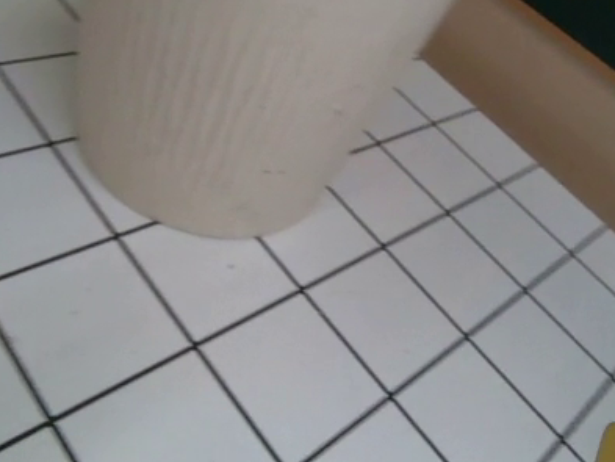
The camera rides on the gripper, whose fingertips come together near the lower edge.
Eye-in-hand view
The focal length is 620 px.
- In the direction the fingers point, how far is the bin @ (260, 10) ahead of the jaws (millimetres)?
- About 264 millimetres
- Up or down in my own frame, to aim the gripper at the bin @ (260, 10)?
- Up
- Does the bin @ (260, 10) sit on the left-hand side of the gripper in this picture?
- Yes
